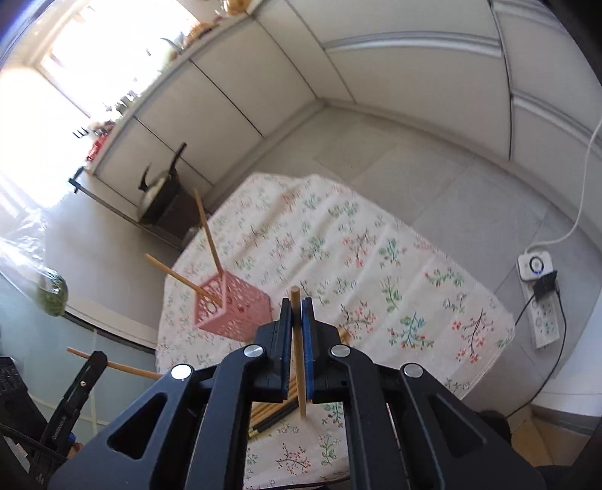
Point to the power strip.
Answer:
(542, 302)

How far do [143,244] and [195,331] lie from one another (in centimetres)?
80.5

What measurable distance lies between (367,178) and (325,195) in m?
0.413

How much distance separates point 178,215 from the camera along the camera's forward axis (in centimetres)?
100.5

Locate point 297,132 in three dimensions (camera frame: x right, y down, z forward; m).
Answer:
(0.003, -0.679, 1.234)

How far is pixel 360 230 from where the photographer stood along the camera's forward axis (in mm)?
342

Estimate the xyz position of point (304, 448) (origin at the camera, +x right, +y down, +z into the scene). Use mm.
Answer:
(9, 258, 218)

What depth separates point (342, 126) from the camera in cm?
101.8

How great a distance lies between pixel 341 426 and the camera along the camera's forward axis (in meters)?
0.213

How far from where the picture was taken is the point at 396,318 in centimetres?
25.2

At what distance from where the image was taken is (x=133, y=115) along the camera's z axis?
81.7 cm

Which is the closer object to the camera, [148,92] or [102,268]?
[102,268]

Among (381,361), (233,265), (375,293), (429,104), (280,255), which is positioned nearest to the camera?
(381,361)

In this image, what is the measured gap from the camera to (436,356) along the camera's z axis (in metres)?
0.201

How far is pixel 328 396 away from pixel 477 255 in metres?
0.568

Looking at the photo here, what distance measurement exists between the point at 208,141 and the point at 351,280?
1150 mm

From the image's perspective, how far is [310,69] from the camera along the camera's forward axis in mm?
922

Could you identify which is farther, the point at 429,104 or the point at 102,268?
the point at 102,268
